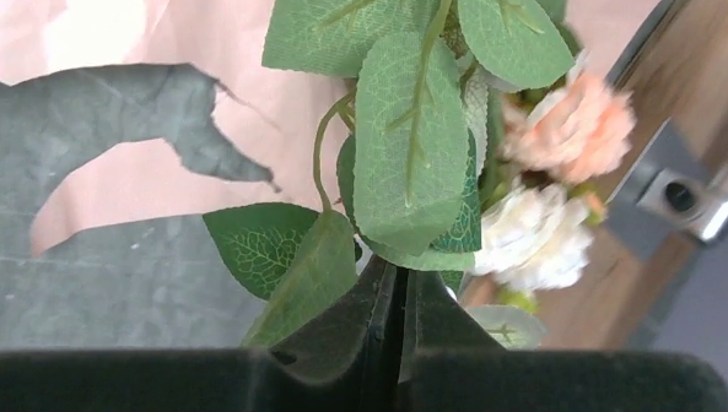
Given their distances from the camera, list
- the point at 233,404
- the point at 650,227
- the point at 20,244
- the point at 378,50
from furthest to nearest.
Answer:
the point at 650,227 > the point at 20,244 > the point at 378,50 > the point at 233,404

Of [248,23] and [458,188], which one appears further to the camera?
[248,23]

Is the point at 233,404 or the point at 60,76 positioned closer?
the point at 233,404

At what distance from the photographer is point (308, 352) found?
7.9cm

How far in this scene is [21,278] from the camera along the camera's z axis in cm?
26.7

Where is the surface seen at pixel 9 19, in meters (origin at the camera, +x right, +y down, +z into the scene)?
(-0.122, -0.065, 0.197)

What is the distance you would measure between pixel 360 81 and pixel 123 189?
0.196m

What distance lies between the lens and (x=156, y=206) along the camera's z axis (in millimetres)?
278

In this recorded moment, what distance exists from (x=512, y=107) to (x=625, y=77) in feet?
0.468

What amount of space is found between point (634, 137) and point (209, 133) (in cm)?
31.0

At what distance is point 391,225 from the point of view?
0.382ft

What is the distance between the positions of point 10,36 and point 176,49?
5.7 centimetres

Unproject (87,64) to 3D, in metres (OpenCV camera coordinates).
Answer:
(-0.105, -0.054, 0.214)

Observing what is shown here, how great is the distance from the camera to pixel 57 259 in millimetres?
270

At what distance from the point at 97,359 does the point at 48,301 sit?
0.278 meters

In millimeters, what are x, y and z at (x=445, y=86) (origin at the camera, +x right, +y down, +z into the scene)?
(18, -27, 119)

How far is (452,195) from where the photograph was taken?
121mm

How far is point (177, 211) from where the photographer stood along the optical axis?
0.284 meters

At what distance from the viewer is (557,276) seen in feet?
1.080

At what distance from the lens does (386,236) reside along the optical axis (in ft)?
0.381

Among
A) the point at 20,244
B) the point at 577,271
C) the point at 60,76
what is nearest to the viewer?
the point at 60,76

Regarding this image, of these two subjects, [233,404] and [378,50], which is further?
[378,50]

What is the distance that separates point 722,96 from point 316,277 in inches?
17.30
